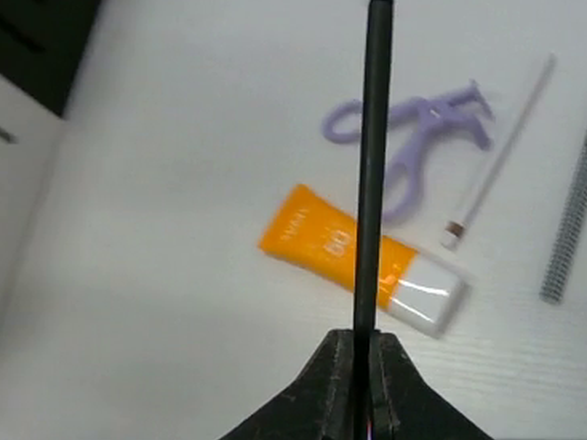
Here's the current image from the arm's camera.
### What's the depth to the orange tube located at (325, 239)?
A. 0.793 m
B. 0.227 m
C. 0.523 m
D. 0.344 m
D.

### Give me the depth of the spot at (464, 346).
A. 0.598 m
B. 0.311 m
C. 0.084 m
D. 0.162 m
B.

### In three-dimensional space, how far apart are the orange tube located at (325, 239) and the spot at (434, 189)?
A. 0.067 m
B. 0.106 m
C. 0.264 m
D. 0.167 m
A.

